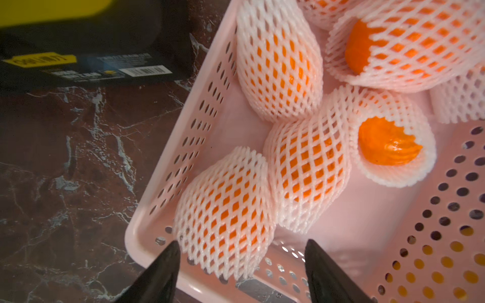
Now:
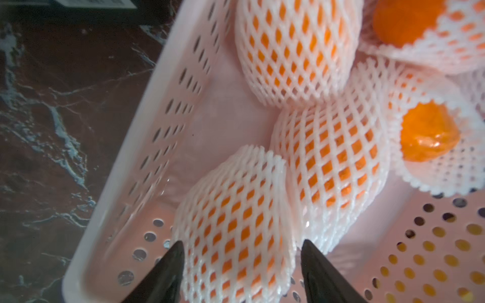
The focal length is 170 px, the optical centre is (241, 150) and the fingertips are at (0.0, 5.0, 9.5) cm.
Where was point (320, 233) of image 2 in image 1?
[297, 216]
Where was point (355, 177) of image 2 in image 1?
[325, 175]
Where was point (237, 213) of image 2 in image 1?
[229, 193]
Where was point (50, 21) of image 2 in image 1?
[122, 84]
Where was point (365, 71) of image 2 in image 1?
[337, 95]
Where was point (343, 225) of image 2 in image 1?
[315, 211]
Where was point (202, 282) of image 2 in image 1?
[204, 242]
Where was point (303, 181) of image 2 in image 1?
[287, 174]
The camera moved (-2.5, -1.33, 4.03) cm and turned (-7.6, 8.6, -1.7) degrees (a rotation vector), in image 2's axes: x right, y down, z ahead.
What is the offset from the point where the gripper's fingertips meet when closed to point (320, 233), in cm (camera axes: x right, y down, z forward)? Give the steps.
In image 1: (297, 216)
Lens distortion: small
With the camera's turn undone = (297, 216) rotated by (7.6, -8.6, 1.7) degrees = (267, 190)
Disparity in x = 267 − 320 = -53 px
Pixels from centre = 267 − 241 = 26 px
Depth = (focal length × move right − pixels from centre × move ahead) ÷ disparity = (170 × (-2.5) − 26 × 4.03) ÷ (-53) = (-425 − 104.78) ÷ (-53) = -529.78 ÷ (-53) = 10.0 cm
Right of the camera ≈ 4.6 cm
Down from the camera ≈ 4.6 cm
Offset = (right, down, depth) − fingertips = (4.6, 4.6, 10.0) − (0.0, 5.0, 9.5) = (4.6, -0.4, 0.5) cm
Would closing now pinch that exact spot? maybe
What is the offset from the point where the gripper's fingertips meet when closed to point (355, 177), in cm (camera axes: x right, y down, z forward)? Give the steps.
In image 1: (325, 175)
Lens distortion: small
With the camera's turn undone = (325, 175) rotated by (7.6, -8.6, 1.7) degrees = (294, 153)
Disparity in x = 294 − 355 = -61 px
Pixels from centre = 294 − 241 = 53 px
Depth = (focal length × move right − pixels from centre × move ahead) ÷ disparity = (170 × (-2.5) − 53 × 4.03) ÷ (-61) = (-425 − 213.59) ÷ (-61) = -638.59 ÷ (-61) = 10.5 cm
Right of the camera ≈ 7.0 cm
Down from the camera ≈ 1.5 cm
Offset = (right, down, depth) − fingertips = (7.0, 1.5, 10.5) − (0.0, 5.0, 9.5) = (7.0, -3.5, 1.0) cm
Would closing now pinch that exact spot? no
